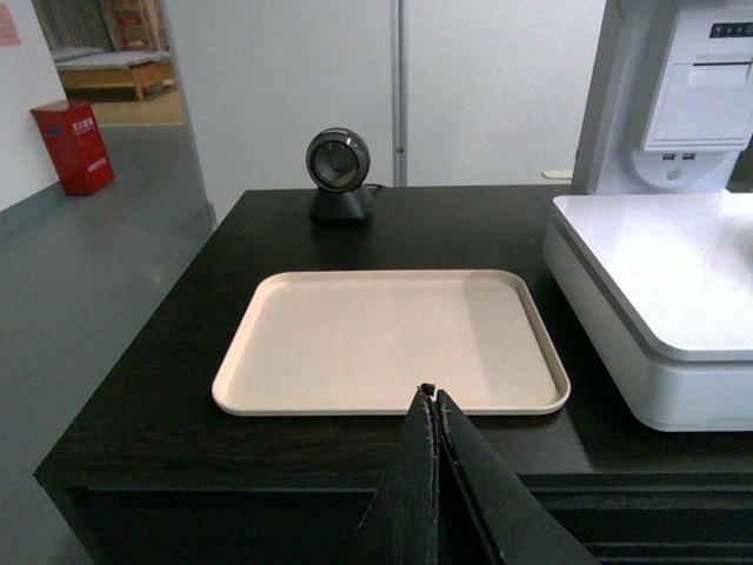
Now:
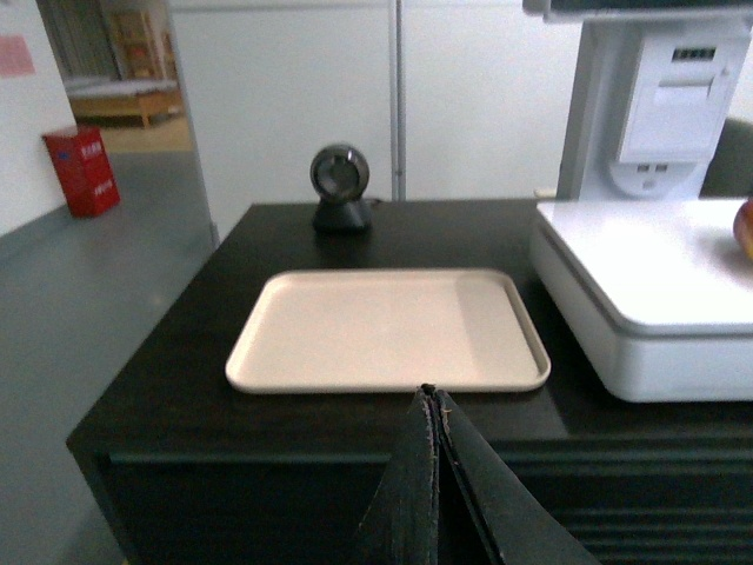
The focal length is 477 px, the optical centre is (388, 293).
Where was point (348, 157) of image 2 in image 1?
[347, 142]
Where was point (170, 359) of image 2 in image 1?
[153, 373]
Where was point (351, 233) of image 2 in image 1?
[350, 224]
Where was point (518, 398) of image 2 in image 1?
[534, 422]
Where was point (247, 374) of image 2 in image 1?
[236, 394]
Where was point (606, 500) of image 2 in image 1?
[630, 536]
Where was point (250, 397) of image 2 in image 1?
[239, 420]
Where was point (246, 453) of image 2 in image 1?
[235, 486]
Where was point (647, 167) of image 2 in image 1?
[673, 156]
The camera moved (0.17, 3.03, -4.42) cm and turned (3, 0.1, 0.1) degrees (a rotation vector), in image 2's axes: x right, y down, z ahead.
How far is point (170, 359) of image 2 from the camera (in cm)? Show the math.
Match in image 1: (153, 373)
Lens distortion: small
Corrected for the turn = (153, 373) rotated by (-3, -0.1, -0.1) degrees = (150, 399)
Parallax in y = 399 - 359 = 40 px
Pixels from centre = 399 - 293 = 106 px
Depth = (focal length * move down - pixels from centre * move ahead) / parallax = (477 * 3.03 - 106 * (-4.42)) / 40 = (1445.31 - (-468.52)) / 40 = 1913.83 / 40 = 47.8 cm
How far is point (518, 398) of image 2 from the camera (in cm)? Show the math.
Match in image 1: (534, 422)
Lens distortion: small
Corrected for the turn = (534, 422) rotated by (-3, -0.1, -0.1) degrees = (536, 449)
Parallax in y = 449 - 398 = 51 px
Pixels from centre = 449 - 293 = 156 px
Depth = (focal length * move down - pixels from centre * move ahead) / parallax = (477 * 3.03 - 156 * (-4.42)) / 51 = (1445.31 - (-689.52)) / 51 = 2134.83 / 51 = 41.9 cm
